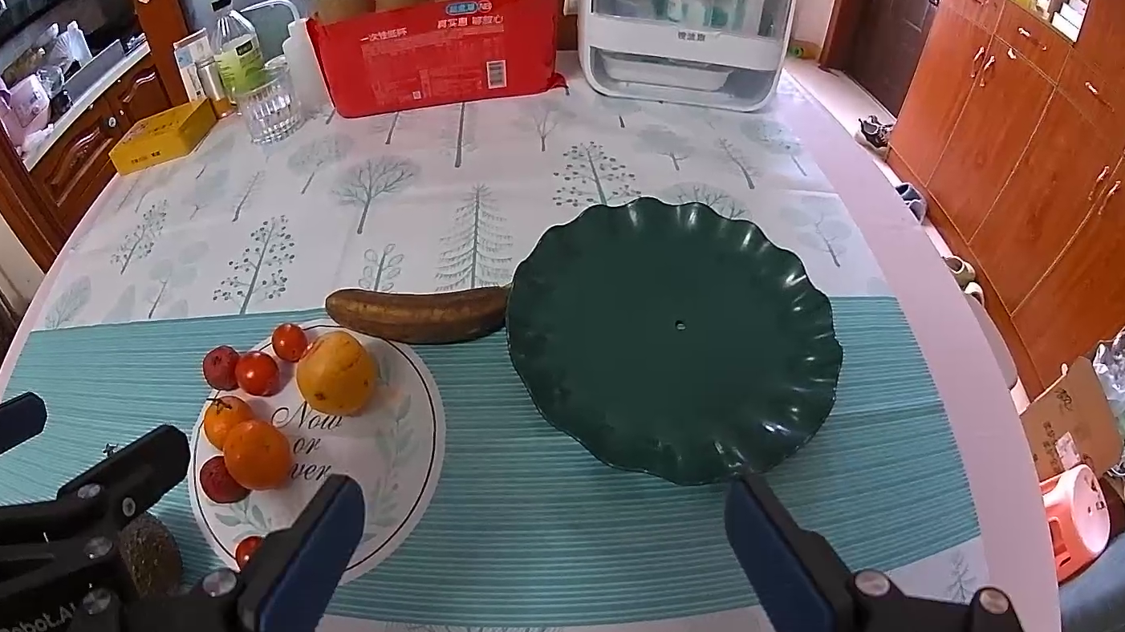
If someone subtracted the length of the dark green scalloped plate at pixel column 664, row 336 from the length of the brown banana and got a negative number, did they make an error? Answer: No
Would a gripper entering from the right border of the photo reach the small smooth orange fruit at pixel column 335, row 372 sooner than one entering from the left border? Answer: No
